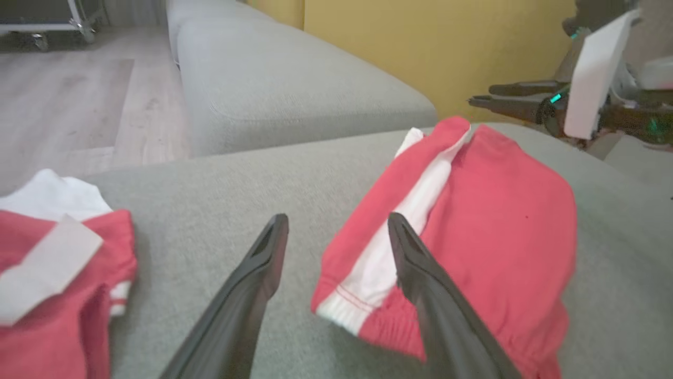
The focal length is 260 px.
**Question:** What's the camera's distance to pixel (365, 126) (cm)? Answer in a sentence.
**Answer:** That's 55.0 centimeters.

**Question:** Is it the case that pixel (314, 39) lies farther from the camera than pixel (134, 228)? Yes or no?
**Answer:** Yes.

**Question:** Distance from pixel (314, 39) to pixel (380, 352) (cm)? Tell me briefly.
**Answer:** Around 116.3 centimeters.

**Question:** What is the distance between pixel (365, 126) and pixel (159, 315), measured point to point (cm)? Tell me briefly.
**Answer:** 49.7 centimeters or so.

